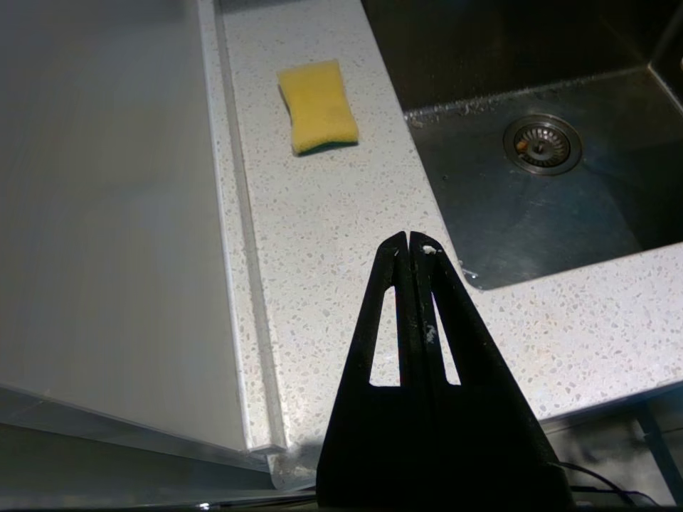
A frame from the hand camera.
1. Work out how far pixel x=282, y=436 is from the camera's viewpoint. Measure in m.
0.305m
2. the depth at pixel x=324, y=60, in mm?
428mm
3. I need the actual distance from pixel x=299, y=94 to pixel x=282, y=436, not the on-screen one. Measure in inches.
10.4in
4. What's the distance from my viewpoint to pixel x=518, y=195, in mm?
661mm
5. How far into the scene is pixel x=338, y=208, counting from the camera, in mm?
356mm
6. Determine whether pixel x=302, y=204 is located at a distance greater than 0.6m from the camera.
no
